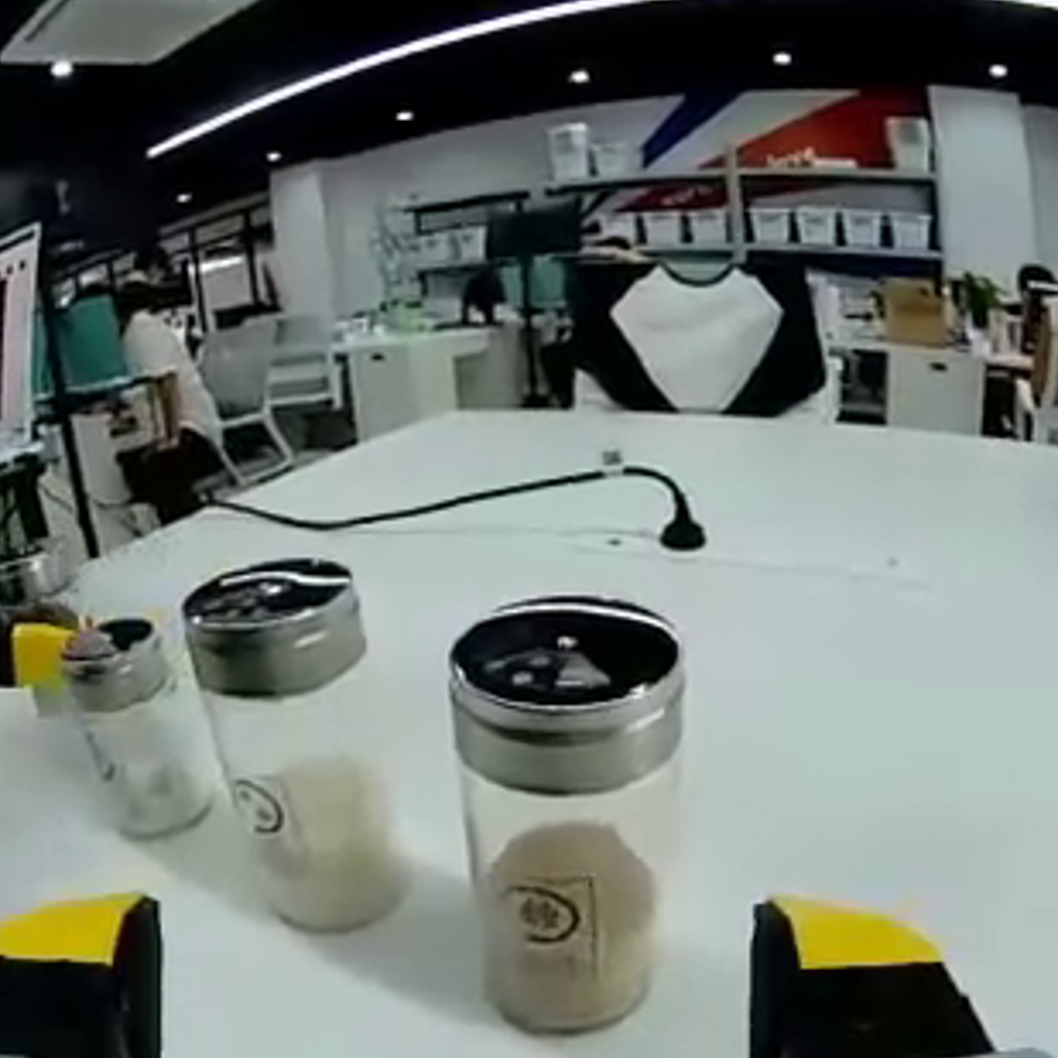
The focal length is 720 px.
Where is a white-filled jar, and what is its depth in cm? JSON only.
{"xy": [275, 628], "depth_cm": 19.1}
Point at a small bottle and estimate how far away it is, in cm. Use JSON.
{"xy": [138, 720], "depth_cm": 26.1}
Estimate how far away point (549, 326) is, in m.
4.250
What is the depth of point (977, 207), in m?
3.263
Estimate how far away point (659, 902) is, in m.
0.174
